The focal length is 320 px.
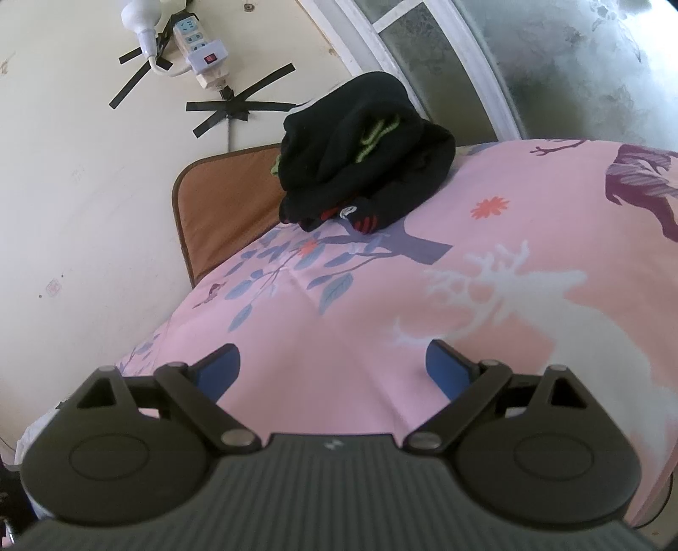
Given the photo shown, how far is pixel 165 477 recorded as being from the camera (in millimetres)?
41

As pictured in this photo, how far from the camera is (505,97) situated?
350 millimetres

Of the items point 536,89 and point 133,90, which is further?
point 133,90

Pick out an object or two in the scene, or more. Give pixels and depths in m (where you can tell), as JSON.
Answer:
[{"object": "frosted window", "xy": [571, 63]}, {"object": "small clothes", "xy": [360, 156], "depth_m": 0.303}]

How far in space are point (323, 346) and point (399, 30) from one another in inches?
21.67

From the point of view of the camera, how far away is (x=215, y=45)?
0.401 m

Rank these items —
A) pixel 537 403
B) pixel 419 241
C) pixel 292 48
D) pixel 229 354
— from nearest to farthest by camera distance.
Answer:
pixel 537 403
pixel 229 354
pixel 419 241
pixel 292 48

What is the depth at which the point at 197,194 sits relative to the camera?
49.7 cm

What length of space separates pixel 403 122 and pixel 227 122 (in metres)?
0.368

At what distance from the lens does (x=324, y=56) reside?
536 mm

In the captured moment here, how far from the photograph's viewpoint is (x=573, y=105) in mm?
262

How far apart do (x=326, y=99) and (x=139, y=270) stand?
43.0 cm

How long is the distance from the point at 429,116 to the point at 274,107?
302 mm

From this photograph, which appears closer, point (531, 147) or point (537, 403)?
point (537, 403)

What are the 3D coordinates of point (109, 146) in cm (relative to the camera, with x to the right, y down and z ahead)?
(-40.5, -22.5, 41.9)

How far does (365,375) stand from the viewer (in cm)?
15.9

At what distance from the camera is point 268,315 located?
280 millimetres

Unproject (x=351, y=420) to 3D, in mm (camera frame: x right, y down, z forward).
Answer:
(7, 71, 139)
